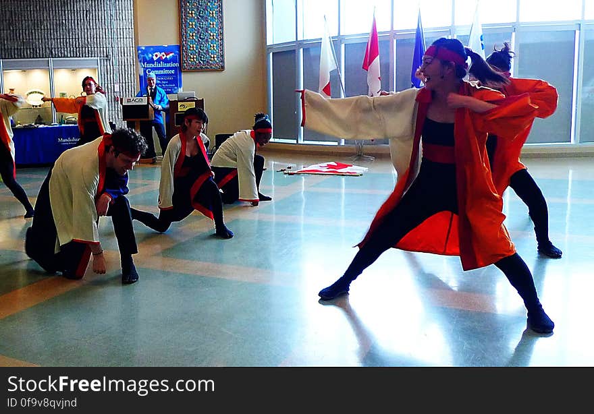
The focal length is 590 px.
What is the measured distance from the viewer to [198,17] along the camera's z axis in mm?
12148

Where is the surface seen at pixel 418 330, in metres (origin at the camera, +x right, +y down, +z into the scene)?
(0.56, 0.57, 2.74)

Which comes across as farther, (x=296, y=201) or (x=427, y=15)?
(x=427, y=15)

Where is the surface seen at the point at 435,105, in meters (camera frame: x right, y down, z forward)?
(0.68, -0.50, 2.92)

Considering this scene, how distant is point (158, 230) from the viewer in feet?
16.0

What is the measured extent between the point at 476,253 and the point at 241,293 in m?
1.29

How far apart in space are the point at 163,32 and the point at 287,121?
10.3ft

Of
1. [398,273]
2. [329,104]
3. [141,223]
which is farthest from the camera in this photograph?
[141,223]

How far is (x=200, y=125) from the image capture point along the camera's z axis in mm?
4711

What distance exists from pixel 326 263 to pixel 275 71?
9260 mm

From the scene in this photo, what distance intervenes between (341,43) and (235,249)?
26.4 feet

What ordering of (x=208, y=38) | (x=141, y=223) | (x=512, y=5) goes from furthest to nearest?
(x=208, y=38) → (x=512, y=5) → (x=141, y=223)

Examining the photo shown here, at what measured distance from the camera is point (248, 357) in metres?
2.47

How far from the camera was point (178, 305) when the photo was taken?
3.14 meters

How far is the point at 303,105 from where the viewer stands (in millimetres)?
3104

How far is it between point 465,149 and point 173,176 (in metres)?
2.70

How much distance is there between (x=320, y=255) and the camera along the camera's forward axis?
4078mm

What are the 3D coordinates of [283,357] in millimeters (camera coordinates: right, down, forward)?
(-57, 624, 2457)

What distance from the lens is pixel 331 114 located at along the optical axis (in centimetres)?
310

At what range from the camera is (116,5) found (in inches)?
484

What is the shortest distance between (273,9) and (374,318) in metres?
10.6

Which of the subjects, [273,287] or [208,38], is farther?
[208,38]
